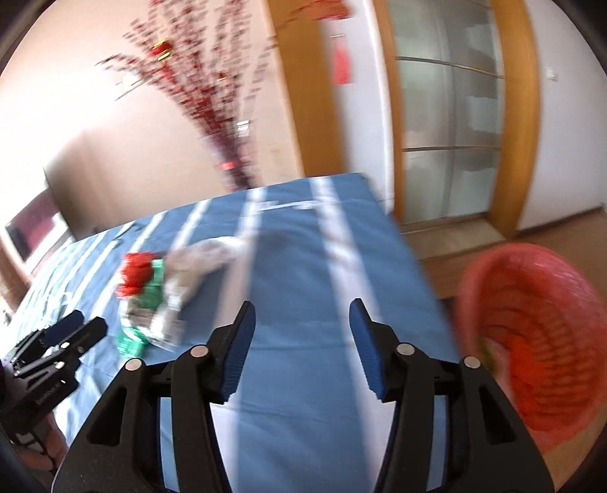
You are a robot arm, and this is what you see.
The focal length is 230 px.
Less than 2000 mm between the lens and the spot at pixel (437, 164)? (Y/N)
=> Y.
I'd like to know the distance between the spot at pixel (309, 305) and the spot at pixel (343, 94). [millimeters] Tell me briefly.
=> 760 mm
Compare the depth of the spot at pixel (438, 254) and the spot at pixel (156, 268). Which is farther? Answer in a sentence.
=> The spot at pixel (438, 254) is the farther one.
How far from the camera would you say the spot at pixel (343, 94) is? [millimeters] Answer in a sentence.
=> It's roughly 686 mm from the lens.
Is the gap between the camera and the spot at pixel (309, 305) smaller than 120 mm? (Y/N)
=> N.
